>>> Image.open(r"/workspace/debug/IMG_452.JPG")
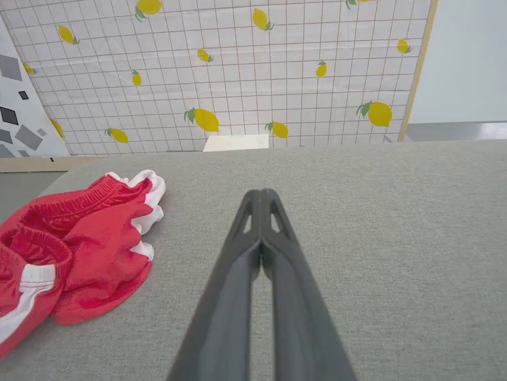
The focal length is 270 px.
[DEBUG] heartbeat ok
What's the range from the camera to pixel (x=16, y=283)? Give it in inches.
8.3 in
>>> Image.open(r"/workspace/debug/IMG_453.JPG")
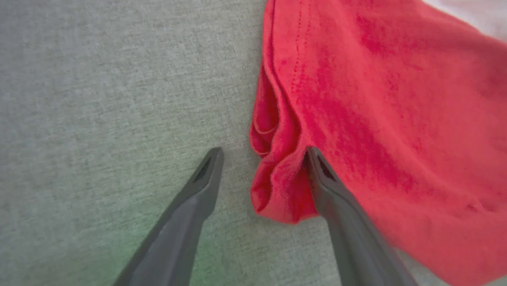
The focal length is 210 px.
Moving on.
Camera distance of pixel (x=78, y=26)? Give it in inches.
3.8 in
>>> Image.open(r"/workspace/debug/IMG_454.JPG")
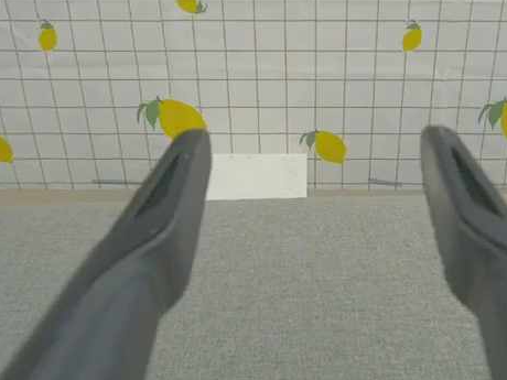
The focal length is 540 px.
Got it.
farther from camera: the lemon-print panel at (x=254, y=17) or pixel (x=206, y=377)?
the lemon-print panel at (x=254, y=17)
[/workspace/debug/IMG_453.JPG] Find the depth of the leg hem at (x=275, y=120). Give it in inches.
4.0 in
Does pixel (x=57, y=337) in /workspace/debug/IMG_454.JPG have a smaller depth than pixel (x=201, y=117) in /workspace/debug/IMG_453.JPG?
yes
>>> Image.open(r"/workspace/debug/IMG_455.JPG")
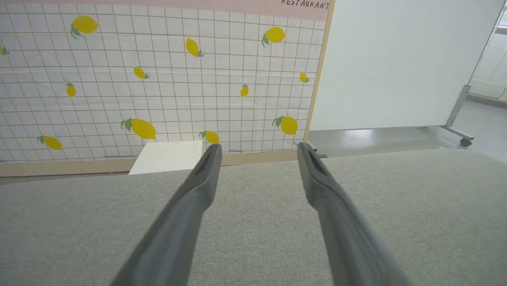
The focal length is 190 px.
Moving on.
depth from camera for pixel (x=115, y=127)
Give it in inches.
27.8 in
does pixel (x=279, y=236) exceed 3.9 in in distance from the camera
yes
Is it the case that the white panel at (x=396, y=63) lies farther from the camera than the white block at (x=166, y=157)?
yes
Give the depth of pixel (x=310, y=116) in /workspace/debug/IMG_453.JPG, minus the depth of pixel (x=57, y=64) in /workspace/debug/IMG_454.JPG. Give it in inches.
-30.8 in
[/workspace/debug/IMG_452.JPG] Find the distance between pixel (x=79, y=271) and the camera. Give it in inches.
9.0 in
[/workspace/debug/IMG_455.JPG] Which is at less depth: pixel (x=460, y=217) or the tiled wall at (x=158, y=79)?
pixel (x=460, y=217)
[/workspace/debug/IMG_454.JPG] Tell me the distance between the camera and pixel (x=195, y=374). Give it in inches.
11.4 in
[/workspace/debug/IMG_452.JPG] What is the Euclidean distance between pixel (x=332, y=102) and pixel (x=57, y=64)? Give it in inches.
34.8 in
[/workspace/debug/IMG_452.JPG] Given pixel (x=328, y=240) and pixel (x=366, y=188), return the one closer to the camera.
pixel (x=328, y=240)
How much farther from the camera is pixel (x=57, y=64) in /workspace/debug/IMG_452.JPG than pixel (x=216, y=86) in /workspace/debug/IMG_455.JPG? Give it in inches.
4.6 in
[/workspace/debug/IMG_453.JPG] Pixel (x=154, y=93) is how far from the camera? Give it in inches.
3.8 in
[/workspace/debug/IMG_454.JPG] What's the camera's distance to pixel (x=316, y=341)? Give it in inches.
11.8 in
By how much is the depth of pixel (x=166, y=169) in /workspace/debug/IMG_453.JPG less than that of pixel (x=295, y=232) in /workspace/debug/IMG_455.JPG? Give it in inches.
4.5 in
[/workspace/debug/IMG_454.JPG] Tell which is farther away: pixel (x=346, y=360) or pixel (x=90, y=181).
pixel (x=90, y=181)
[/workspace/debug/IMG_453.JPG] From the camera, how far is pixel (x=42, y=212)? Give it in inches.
3.4 in
